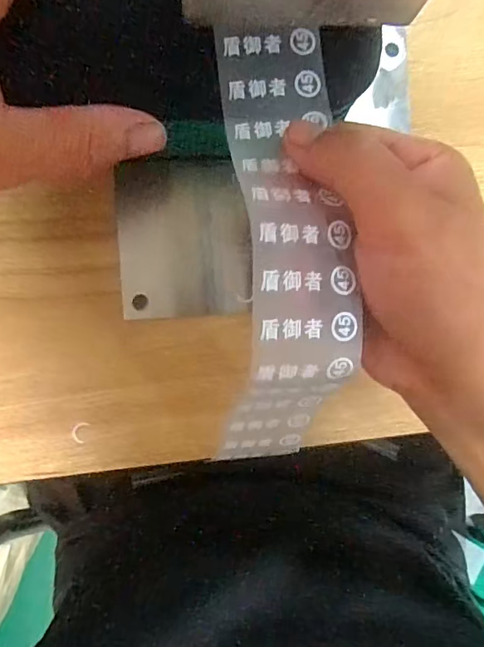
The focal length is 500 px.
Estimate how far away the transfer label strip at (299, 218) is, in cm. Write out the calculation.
Endpoints: (291, 30), (288, 452)
Actual size ≈ 16.7 cm
Size in the image = √((291 − 288)² + (452 − 30)²) = 422 px
Depth = focal length × actual size ÷ size in the image = 500 × 16.7 ÷ 422 = 19.8 cm
